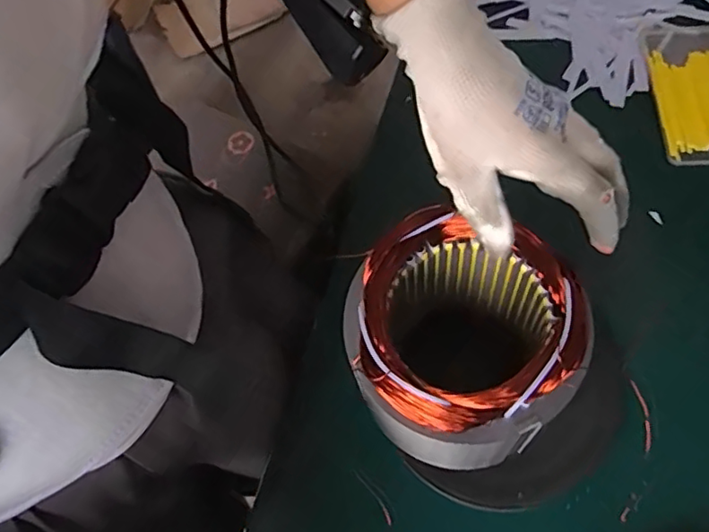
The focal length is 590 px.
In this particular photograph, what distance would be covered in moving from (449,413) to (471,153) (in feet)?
0.47

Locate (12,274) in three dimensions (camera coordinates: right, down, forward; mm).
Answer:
(-147, 3, 264)

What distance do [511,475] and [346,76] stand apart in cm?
32.3

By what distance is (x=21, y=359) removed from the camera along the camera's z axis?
279 mm

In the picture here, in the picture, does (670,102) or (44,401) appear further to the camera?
(670,102)

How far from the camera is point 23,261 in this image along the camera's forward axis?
0.881 ft

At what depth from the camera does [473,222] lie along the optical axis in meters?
0.33

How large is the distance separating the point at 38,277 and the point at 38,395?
0.201 ft

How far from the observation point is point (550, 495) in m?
0.44

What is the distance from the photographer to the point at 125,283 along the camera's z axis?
31.7 cm

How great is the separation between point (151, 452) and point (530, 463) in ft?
0.92

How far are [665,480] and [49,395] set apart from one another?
0.43 m

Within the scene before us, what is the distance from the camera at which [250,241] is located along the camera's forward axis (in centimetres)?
56.1

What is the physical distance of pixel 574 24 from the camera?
2.240 ft

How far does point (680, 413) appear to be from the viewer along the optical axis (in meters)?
0.46

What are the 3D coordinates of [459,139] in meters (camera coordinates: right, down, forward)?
(0.054, -0.065, 0.298)

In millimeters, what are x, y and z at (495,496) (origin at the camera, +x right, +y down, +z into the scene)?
(108, 177, 445)

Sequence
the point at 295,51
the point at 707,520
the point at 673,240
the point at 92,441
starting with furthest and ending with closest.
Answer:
the point at 295,51 → the point at 673,240 → the point at 707,520 → the point at 92,441

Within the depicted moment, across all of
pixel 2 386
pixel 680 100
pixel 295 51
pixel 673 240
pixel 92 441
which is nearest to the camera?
pixel 2 386

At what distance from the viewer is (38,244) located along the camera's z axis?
27.4 centimetres

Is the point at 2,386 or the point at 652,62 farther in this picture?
the point at 652,62

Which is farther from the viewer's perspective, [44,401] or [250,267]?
[250,267]

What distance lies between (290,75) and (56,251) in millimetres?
1532
